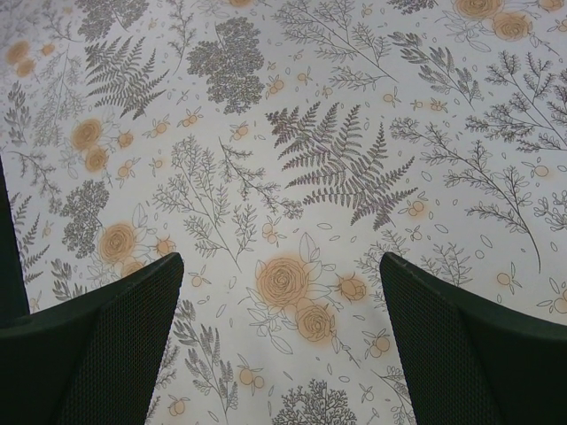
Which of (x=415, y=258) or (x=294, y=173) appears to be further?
(x=294, y=173)

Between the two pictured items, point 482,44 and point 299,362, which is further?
point 482,44

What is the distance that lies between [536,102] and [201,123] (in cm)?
29.9

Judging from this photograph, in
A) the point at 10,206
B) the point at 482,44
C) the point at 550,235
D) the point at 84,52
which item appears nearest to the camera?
the point at 550,235

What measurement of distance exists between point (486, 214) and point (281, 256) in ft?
0.532

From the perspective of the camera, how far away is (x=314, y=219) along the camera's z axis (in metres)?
0.294

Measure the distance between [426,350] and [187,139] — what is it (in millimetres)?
313

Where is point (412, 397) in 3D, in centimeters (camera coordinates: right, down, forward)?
(4.3, 6.0, 11.4)

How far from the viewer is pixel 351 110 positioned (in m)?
0.318

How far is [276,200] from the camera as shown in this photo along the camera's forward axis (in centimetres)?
30.8

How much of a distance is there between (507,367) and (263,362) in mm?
227

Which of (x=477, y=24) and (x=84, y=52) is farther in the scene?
(x=84, y=52)

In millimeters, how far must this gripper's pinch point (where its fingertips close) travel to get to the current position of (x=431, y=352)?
70

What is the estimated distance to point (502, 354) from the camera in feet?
0.216

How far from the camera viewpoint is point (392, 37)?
333mm

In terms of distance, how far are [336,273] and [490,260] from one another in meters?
0.112

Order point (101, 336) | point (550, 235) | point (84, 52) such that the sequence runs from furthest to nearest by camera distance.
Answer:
1. point (84, 52)
2. point (550, 235)
3. point (101, 336)

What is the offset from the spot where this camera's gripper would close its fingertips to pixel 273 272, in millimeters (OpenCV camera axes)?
(-7, 27, 139)

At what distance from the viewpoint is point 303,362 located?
0.261 metres

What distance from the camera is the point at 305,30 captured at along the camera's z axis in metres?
0.362

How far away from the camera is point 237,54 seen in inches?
14.76

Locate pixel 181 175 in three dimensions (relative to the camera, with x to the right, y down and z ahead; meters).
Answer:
(-0.101, -0.040, 0.342)

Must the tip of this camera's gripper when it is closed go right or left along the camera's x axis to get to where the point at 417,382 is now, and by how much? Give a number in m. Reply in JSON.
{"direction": "right", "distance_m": 0.044}

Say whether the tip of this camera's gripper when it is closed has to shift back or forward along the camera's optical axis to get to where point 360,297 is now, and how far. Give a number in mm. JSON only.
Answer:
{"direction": "forward", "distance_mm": 116}

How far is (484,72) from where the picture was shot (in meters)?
0.298

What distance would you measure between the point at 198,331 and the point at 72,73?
1.215 ft

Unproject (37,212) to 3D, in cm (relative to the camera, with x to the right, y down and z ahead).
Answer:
(-26.8, -0.4, 37.5)
